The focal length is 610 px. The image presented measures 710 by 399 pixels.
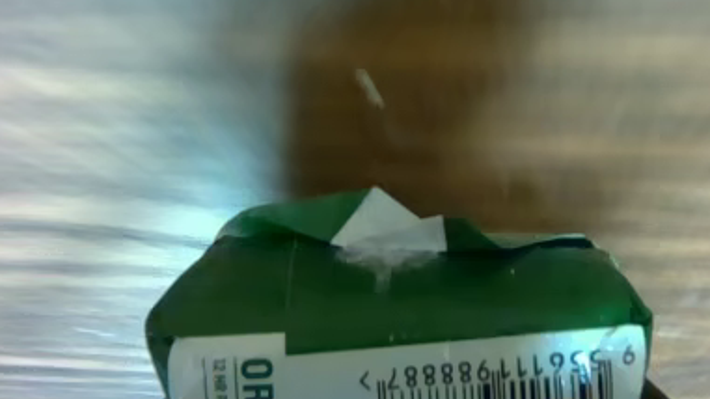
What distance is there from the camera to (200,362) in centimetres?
6.7

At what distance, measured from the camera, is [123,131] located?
105 mm

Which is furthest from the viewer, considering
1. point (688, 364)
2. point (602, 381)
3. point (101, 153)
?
point (688, 364)

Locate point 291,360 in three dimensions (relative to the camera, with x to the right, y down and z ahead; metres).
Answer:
(-0.007, 0.017, 0.067)

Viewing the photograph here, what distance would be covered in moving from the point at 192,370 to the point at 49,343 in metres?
0.082

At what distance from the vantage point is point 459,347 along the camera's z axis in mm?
65

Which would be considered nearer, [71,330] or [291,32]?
[291,32]

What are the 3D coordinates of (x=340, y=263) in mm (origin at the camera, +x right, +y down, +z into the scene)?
(-2, 8, 79)

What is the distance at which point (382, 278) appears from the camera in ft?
0.245

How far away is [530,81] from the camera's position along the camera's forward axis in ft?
0.312

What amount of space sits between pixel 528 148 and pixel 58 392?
4.52 inches

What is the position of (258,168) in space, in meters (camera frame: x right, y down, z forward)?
(-0.017, -0.005, 0.107)

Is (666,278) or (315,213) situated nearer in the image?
(315,213)

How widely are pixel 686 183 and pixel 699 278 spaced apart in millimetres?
24

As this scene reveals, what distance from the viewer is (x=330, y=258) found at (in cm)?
8.1

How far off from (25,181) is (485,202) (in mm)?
81

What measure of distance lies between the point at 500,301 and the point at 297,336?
2.3 centimetres

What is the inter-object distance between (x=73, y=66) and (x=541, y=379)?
8.3cm

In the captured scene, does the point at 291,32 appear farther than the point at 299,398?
Yes

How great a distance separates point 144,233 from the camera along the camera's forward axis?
116mm

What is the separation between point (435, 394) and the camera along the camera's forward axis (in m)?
0.066

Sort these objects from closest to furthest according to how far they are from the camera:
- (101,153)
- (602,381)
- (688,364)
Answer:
(602,381)
(101,153)
(688,364)

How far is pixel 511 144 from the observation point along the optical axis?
10.2 centimetres
